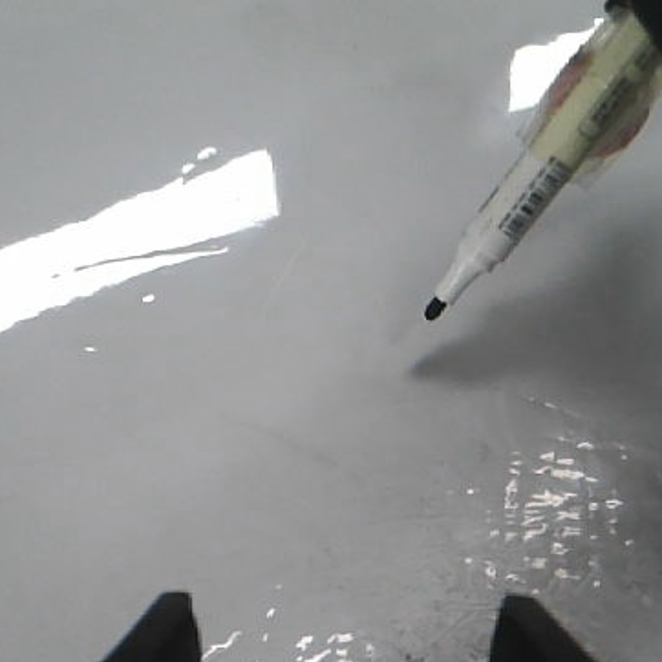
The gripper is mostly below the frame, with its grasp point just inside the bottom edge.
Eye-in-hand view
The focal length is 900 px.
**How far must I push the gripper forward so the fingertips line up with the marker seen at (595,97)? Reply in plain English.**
158mm from the fingertips.

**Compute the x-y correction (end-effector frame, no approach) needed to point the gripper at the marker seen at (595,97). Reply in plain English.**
Go 70mm to the right and 63mm up.

